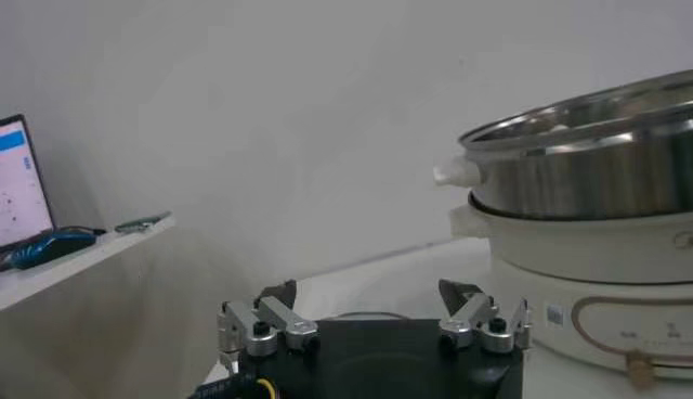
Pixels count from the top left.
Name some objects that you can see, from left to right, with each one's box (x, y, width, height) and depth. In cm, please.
1. blue computer mouse: [3, 230, 94, 40], 48.5 cm
2. white electric cooker: [435, 72, 258, 314], 27.5 cm
3. stainless steel steamer pot: [435, 70, 258, 150], 24.7 cm

